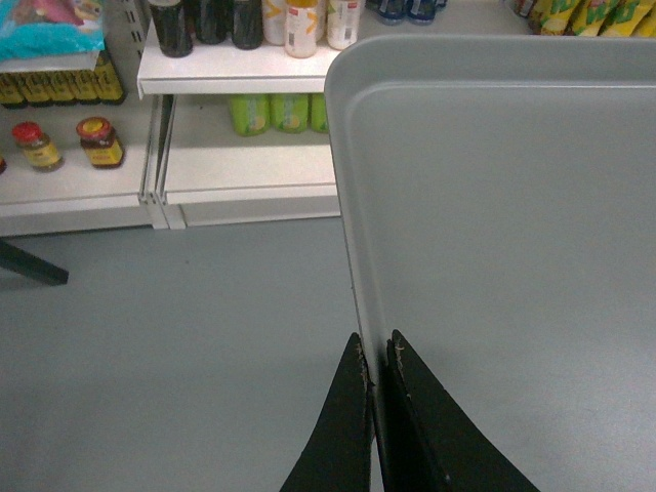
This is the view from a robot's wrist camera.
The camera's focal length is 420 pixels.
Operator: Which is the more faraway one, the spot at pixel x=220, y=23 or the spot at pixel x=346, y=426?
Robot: The farther one is the spot at pixel x=220, y=23.
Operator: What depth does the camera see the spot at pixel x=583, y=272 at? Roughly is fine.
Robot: About 5 inches.
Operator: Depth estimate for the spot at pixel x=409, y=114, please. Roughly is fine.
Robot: Depth: 6 inches.
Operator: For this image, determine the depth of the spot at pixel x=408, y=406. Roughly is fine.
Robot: I'd say 3 inches.
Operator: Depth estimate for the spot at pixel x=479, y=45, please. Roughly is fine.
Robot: 6 inches.
